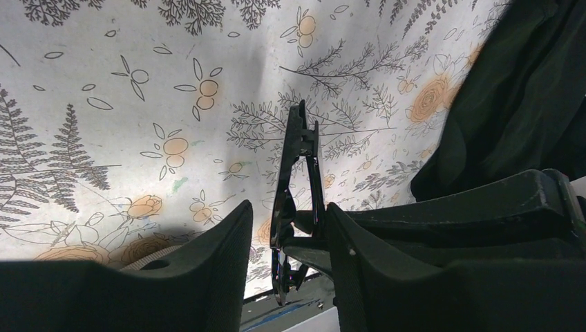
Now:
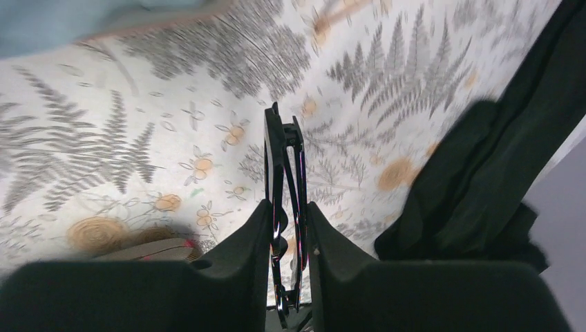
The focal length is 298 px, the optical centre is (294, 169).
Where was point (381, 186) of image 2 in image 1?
[414, 117]
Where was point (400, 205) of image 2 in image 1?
[437, 134]
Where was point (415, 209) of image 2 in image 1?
[456, 136]
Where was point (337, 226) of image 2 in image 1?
[366, 179]
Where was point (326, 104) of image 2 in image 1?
[330, 17]
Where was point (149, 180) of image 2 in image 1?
[106, 186]
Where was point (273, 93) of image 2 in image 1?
[246, 15]
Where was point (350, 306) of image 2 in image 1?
on the gripper
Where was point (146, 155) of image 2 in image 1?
[85, 155]
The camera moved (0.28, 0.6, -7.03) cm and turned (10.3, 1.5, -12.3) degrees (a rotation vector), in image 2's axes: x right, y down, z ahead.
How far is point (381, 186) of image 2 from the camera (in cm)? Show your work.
In image 1: (414, 117)
Lens distortion: small
With the camera's turn undone = (414, 117) rotated by (-10.3, -1.5, 12.3) degrees = (407, 196)
Disparity in x = 407 - 381 = 26 px
Pixels from centre = 407 - 294 = 113 px
Depth = (focal length * move right - pixels from centre * move ahead) / disparity = (298 * 0.28 - 113 * (-7.03)) / 26 = (83.44 - (-794.39)) / 26 = 877.83 / 26 = 33.8 cm
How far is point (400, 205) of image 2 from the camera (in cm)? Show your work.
In image 1: (437, 134)
Lens distortion: small
With the camera's turn undone = (437, 134) rotated by (-10.3, -1.5, 12.3) degrees = (427, 218)
Disparity in x = 427 - 400 = 27 px
Pixels from centre = 427 - 294 = 133 px
Depth = (focal length * move right - pixels from centre * move ahead) / disparity = (298 * 0.28 - 133 * (-7.03)) / 27 = (83.44 - (-934.99)) / 27 = 1018.43 / 27 = 37.7 cm
